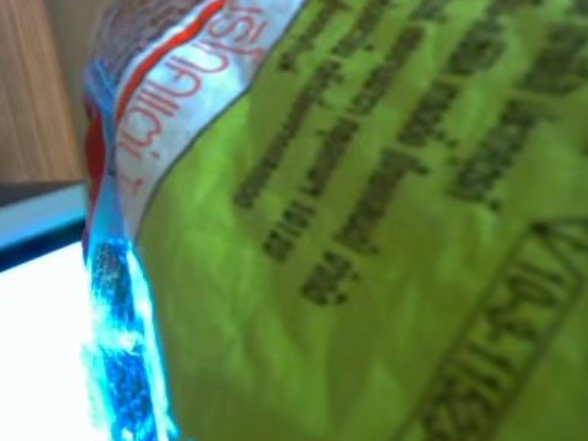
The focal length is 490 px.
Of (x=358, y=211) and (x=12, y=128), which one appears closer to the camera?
(x=358, y=211)

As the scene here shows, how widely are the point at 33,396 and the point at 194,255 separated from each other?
0.091 metres

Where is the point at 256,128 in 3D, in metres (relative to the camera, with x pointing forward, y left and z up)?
(0.065, 0.005, 0.012)

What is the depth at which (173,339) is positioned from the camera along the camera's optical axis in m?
0.060

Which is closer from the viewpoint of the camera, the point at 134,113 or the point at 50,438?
the point at 134,113

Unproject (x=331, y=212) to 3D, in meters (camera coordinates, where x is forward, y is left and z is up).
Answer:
(0.057, -0.004, 0.001)

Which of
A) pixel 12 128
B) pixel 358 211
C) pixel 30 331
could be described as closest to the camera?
pixel 358 211

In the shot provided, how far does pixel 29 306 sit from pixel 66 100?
14.2 cm

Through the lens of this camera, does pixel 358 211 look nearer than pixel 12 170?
Yes

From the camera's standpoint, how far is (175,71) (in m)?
0.071

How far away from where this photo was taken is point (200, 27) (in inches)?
2.86

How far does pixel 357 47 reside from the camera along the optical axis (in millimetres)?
63

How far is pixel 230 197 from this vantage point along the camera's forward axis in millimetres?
63

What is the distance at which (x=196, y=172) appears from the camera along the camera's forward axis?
0.215 ft

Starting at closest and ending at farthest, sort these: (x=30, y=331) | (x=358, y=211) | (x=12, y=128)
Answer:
(x=358, y=211)
(x=30, y=331)
(x=12, y=128)

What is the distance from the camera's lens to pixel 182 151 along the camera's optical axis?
2.63 inches

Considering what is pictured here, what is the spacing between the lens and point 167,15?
0.077 m

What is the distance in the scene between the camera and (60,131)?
0.228 m

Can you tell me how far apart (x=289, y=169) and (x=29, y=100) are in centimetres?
19.5

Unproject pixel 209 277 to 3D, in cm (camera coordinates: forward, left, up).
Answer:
(6.0, 1.0, -0.7)

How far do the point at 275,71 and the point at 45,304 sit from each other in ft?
0.307

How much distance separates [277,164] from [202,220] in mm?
12
